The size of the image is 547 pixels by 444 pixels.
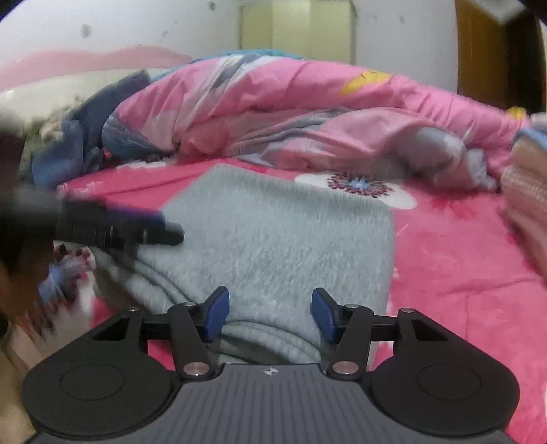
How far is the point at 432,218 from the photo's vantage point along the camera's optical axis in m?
0.368

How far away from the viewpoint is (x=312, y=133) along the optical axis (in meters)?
0.528

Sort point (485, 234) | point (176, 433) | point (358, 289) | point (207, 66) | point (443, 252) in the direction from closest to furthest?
point (176, 433), point (358, 289), point (443, 252), point (485, 234), point (207, 66)

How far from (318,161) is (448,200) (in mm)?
292

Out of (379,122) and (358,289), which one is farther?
(379,122)

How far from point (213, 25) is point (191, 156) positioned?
75.56 inches

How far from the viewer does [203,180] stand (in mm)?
303

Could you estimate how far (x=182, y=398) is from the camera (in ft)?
0.142

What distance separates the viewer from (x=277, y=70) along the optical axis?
20.46 inches

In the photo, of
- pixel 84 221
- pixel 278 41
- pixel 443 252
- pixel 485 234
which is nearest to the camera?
pixel 84 221

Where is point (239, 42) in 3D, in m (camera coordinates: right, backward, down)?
(-0.315, -1.949, -1.886)

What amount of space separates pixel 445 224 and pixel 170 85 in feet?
2.208

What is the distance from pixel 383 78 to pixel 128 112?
0.664 metres

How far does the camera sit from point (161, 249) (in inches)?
7.00

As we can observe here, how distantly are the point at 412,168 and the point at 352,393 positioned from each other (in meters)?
0.563

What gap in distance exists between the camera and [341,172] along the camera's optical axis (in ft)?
1.733

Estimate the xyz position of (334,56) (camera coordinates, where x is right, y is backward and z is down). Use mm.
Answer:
(534, -1752, -1536)

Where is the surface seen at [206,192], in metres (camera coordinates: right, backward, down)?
(-0.074, -0.284, -0.051)

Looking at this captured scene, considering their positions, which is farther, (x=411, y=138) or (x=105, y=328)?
(x=411, y=138)

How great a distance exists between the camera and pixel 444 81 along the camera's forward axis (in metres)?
1.668

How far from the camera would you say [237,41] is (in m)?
1.955

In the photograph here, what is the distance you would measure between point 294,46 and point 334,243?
2.295 m

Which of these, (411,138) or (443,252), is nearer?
(443,252)
